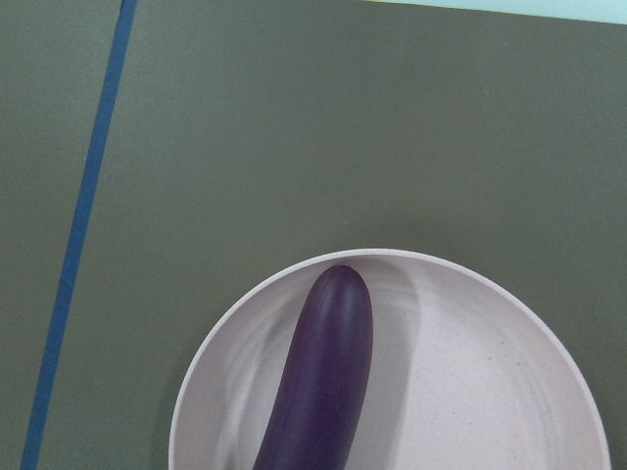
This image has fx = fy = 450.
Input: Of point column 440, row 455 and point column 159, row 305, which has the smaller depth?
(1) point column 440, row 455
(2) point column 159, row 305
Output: 1
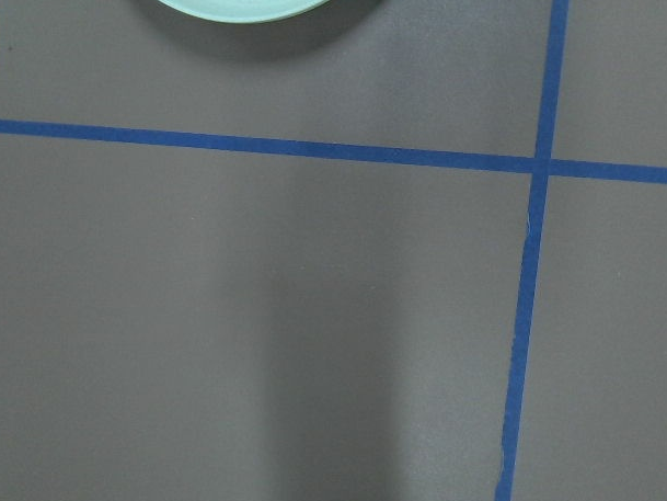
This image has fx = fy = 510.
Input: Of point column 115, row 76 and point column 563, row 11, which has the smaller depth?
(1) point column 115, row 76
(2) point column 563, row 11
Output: 2
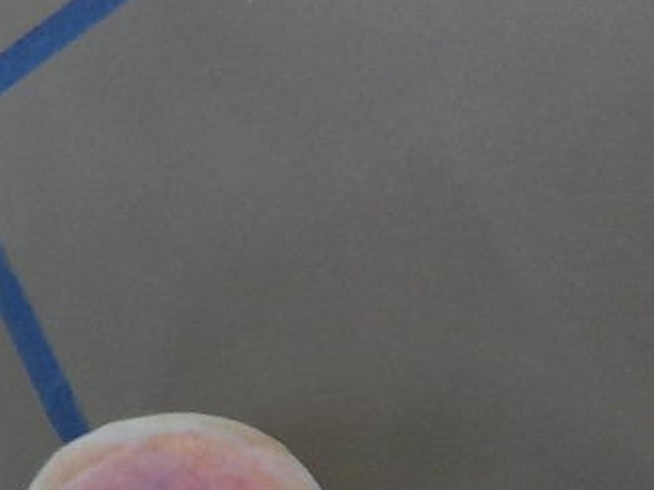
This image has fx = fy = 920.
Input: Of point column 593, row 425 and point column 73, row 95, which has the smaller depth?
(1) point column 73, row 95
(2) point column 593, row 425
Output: 2
